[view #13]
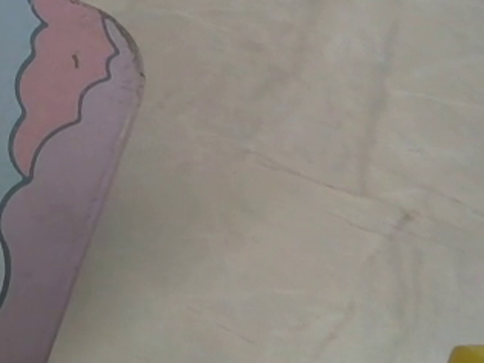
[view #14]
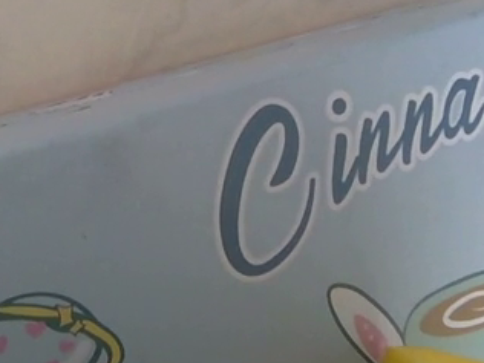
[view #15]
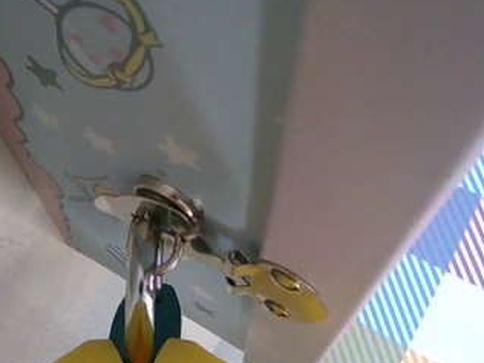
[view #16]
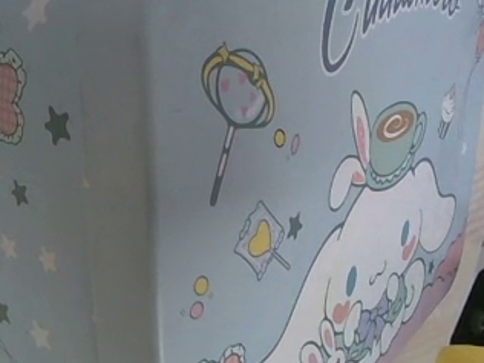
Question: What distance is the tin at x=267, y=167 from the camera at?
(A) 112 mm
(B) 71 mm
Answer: (A) 112 mm

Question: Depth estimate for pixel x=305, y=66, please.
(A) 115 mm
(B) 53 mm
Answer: (A) 115 mm

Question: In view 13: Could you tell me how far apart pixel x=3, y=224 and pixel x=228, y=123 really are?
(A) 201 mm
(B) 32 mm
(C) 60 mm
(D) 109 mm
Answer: (D) 109 mm

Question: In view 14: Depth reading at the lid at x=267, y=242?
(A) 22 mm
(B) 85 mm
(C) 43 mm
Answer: (B) 85 mm

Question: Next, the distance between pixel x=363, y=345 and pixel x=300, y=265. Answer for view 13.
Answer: 31 mm

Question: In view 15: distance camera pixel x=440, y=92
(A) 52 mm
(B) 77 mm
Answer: (A) 52 mm

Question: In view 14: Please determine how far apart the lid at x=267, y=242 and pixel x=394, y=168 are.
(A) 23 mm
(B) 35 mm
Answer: (A) 23 mm

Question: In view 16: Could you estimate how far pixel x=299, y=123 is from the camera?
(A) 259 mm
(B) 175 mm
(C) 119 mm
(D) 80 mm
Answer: (C) 119 mm

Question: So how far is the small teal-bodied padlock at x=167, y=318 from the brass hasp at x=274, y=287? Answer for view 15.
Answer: 19 mm

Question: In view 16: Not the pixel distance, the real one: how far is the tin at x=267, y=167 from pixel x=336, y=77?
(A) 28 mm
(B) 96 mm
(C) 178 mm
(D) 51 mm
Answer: (A) 28 mm

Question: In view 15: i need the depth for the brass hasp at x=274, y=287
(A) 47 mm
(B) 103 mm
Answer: (B) 103 mm

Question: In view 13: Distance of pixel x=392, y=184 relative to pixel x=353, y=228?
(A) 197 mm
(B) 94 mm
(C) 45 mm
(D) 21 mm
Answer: (D) 21 mm

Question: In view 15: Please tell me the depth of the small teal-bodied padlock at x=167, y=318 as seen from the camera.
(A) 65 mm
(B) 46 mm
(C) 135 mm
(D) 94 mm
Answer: (D) 94 mm

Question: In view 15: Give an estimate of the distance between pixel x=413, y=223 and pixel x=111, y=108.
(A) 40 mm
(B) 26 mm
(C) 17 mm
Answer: (A) 40 mm

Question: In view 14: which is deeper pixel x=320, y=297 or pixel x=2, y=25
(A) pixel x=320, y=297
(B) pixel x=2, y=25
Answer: (B) pixel x=2, y=25

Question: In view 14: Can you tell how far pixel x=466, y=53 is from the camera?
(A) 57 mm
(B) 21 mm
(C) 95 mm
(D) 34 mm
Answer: (C) 95 mm

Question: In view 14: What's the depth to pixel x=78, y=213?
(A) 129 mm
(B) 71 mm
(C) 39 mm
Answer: (B) 71 mm

